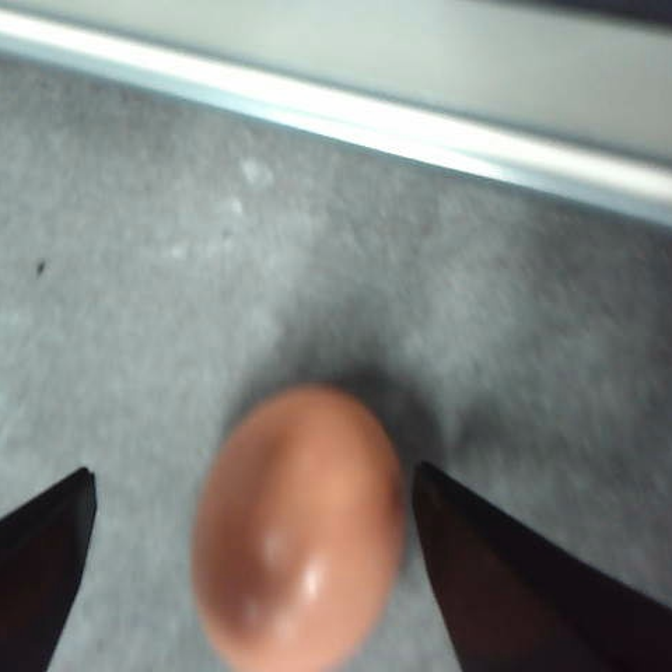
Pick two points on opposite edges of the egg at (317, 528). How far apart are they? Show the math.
True size: about 4.4 cm
Edge pixels: (193, 528), (405, 528)
Size in pixels = 405 - 193 = 212 px
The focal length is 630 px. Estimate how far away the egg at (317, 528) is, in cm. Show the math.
Depth = focal length * true size / size in pixels = 630 * 4.4 / 212 = 13.1 cm
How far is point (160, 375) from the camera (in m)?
0.170
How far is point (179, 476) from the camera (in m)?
0.164
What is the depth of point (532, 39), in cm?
10.0
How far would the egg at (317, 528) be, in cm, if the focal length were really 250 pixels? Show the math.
Depth = focal length * true size / size in pixels = 250 * 4.4 / 212 = 5.2 cm
